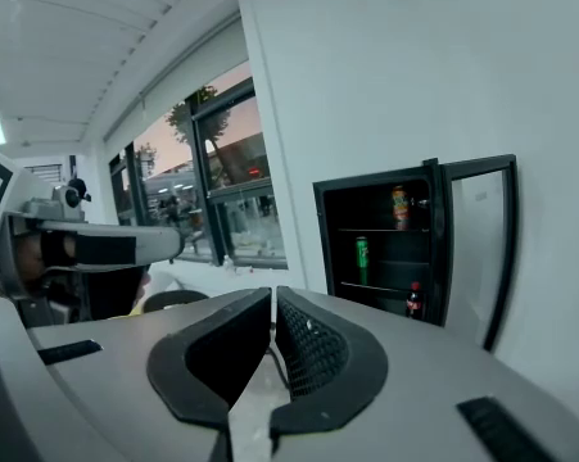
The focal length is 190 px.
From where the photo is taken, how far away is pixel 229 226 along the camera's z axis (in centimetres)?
177.0

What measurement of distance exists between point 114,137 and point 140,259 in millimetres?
3497

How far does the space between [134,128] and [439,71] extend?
9.892ft

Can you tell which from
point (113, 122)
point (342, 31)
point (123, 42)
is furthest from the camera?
point (113, 122)

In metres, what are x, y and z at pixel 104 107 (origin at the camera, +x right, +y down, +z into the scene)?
(-2.688, -1.674, 1.733)

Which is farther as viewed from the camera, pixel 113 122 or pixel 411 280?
pixel 113 122

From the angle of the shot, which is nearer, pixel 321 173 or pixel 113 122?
pixel 321 173

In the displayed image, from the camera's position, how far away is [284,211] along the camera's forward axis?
109.1cm

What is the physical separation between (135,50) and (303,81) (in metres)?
2.054

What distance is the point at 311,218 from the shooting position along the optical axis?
1.038m

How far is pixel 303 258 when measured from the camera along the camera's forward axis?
113.2 cm

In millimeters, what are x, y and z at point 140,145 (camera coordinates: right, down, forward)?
(-1944, -1044, 1952)

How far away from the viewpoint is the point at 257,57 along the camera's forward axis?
2.852 ft

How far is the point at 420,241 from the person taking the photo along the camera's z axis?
0.700 meters

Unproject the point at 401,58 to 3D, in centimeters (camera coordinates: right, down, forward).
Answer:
(52.0, -73.1, 59.2)

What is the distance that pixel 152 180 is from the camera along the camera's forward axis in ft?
6.718

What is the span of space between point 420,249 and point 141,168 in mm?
2948

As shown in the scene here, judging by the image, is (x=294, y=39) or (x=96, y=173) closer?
(x=294, y=39)

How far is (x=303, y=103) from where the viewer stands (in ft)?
2.830

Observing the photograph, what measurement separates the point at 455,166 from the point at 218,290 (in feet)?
5.009

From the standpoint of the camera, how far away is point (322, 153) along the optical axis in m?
0.904

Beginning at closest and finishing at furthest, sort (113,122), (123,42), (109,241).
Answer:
(109,241), (123,42), (113,122)

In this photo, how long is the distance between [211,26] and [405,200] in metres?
1.997
